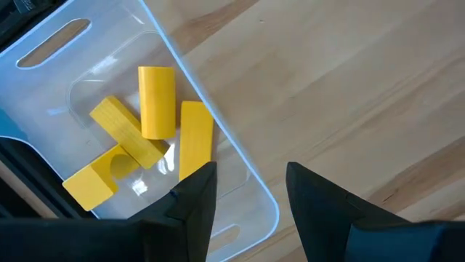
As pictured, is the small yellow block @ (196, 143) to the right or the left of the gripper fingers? left
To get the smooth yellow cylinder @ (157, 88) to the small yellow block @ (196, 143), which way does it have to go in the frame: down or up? down
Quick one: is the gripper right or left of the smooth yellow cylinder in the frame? right
